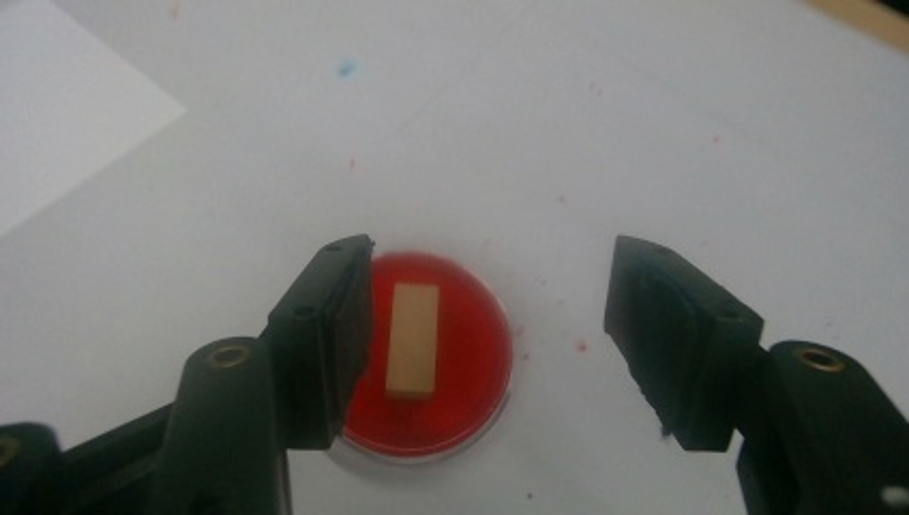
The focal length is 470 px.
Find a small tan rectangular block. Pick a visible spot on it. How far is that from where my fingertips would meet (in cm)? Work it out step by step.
Where the fingertips would meet: pixel (490, 284), depth ≈ 11.2 cm
Small tan rectangular block: pixel (408, 372), depth ≈ 14.5 cm
Ahead = object depth − fingertip depth = 14.5 − 11.2 = 3.3 cm
Right of the fingertips ≈ -2.3 cm
Down from the fingertips ≈ 2.9 cm
Straight-line distance = √(ahead² + right² + down²) = √(3.3² + (-2.3)² + 2.9²) = 5.0 cm
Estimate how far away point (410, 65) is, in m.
0.25
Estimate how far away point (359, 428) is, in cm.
15.8
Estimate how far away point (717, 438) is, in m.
0.08
